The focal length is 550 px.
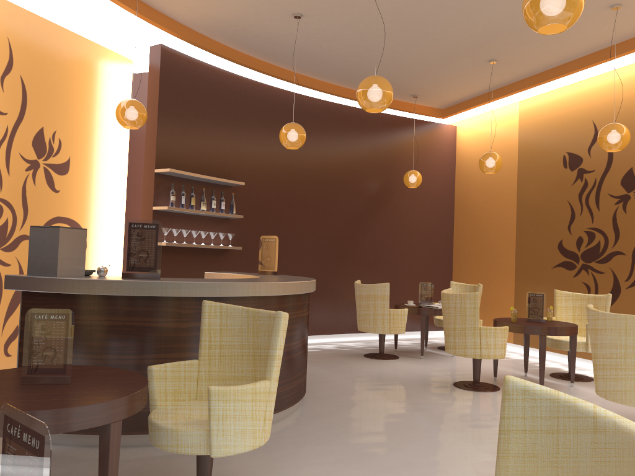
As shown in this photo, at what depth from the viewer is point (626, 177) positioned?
6864 mm

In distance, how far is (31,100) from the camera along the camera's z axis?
19.3ft

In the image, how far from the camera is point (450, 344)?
5.72 metres

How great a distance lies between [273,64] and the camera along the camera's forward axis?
7748mm

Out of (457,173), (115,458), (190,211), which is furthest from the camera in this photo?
(457,173)

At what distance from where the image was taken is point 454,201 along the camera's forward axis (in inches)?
391

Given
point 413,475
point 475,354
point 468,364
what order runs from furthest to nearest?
point 468,364 > point 475,354 > point 413,475

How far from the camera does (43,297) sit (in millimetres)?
3643

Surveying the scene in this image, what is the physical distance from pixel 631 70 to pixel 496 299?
380 cm

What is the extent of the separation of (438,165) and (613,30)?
14.1ft

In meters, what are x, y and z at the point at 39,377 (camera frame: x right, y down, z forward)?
(-1.25, 0.63, 2.47)

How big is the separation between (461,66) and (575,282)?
10.9 ft

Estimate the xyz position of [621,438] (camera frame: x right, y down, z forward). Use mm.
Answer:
(595, 393, 1076)

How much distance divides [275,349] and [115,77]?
5472mm

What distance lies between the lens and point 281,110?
8178mm

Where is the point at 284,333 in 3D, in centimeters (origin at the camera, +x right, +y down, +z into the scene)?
(-17, 49, 279)

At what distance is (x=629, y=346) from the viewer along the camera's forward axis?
12.5 feet

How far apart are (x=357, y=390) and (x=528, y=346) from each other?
2.34m

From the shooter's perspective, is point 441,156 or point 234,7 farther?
point 441,156

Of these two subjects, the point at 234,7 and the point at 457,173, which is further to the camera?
the point at 457,173

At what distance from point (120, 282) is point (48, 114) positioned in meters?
3.45

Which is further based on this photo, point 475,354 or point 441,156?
point 441,156

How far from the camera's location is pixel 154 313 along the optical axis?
3.65m
